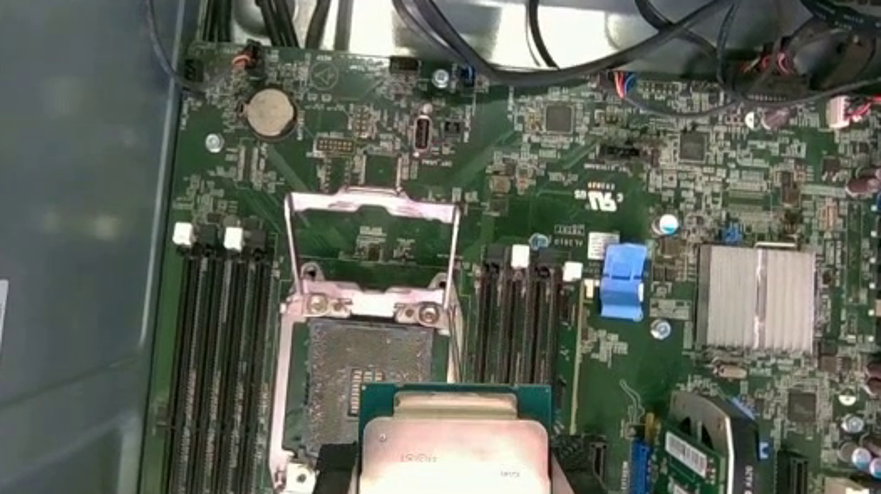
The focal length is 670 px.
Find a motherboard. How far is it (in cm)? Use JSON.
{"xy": [670, 270], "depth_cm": 27.9}
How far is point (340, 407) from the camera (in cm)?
27.3
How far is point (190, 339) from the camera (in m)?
0.274
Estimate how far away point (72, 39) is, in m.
0.194
